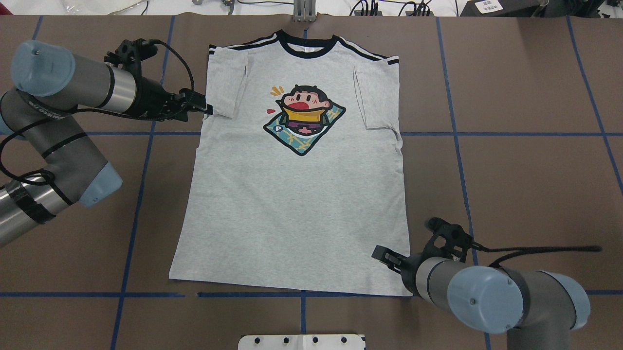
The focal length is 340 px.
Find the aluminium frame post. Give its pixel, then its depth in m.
(304, 10), 0.987 m
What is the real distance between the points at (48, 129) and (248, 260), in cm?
45.0
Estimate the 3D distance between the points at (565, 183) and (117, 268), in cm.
110.2
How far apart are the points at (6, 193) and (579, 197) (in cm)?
117.9
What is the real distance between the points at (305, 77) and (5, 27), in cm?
91.5
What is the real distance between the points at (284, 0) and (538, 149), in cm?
93.9
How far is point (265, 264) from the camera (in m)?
0.778
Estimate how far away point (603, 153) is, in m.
0.893
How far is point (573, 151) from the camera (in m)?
0.893
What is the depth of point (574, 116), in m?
0.934
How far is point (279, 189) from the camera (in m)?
0.839
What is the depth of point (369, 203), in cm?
83.3
